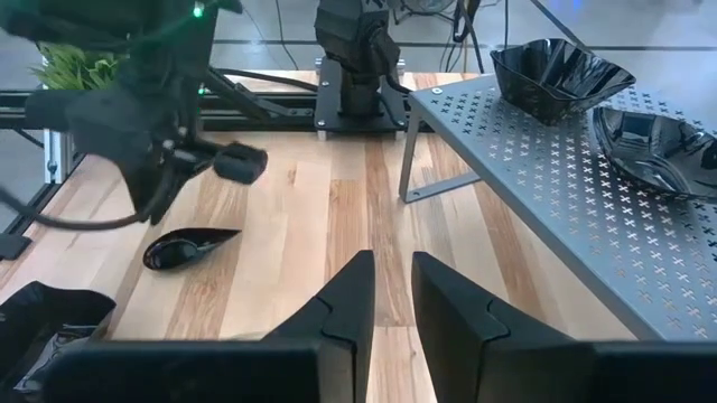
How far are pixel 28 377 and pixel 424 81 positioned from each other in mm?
606

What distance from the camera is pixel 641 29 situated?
9.528 ft

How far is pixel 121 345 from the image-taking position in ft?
0.116

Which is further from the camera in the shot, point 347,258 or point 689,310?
point 347,258

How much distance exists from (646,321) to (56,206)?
0.541 m

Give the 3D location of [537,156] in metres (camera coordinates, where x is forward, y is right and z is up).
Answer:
(0.272, 0.132, 0.036)

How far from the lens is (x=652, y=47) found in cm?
268.5

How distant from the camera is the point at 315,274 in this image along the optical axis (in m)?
0.355

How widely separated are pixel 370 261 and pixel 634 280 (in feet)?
0.594

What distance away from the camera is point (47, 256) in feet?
1.185

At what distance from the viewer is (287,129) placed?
20.20 inches

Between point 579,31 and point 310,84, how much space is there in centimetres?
313.7

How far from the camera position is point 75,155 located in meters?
0.459

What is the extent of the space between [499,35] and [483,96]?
2878 mm

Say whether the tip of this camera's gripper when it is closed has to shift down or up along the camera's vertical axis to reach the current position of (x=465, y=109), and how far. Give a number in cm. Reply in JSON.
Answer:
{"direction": "up", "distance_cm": 10.1}

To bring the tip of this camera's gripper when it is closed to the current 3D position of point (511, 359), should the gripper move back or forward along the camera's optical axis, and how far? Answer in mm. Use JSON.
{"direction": "back", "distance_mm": 58}

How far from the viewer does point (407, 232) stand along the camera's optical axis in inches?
15.52

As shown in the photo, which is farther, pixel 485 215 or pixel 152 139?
pixel 485 215

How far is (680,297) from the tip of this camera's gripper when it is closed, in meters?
0.182

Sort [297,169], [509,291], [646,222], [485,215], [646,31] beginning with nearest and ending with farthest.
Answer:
[646,222] → [509,291] → [485,215] → [297,169] → [646,31]

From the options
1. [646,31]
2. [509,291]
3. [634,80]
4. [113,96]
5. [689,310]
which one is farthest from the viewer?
[646,31]

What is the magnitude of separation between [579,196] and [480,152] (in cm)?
7.3

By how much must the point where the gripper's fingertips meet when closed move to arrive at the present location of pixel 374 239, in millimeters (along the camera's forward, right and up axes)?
(278, 4, -18)

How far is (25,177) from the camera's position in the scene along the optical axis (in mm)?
438

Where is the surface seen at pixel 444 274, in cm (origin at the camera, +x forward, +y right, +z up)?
(8.7, 2.0, -1.7)

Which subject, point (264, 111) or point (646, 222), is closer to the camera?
point (646, 222)

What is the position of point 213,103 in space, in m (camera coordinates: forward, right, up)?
(0.523, -0.213, 0.146)
